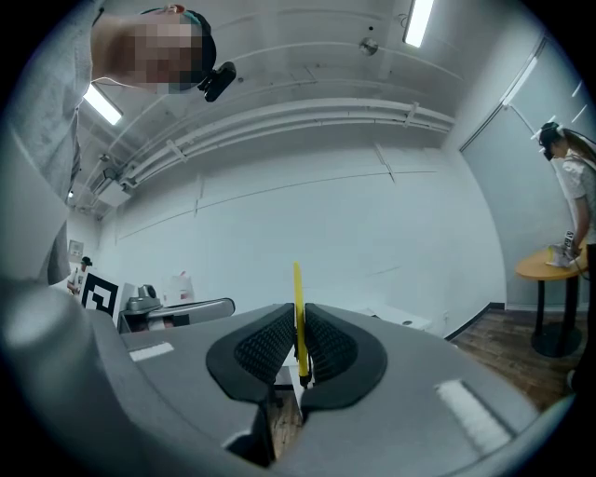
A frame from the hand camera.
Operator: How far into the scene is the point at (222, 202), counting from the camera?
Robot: Approx. 158 centimetres
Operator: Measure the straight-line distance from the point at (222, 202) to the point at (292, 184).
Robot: Approx. 89 centimetres
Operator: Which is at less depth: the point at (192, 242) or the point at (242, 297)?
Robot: The point at (242, 297)
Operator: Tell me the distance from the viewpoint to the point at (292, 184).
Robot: Approx. 154 centimetres
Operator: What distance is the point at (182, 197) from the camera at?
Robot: Approx. 169 centimetres
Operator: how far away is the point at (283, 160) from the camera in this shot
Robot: Approx. 170 centimetres
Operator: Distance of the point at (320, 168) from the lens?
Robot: Approx. 162 centimetres
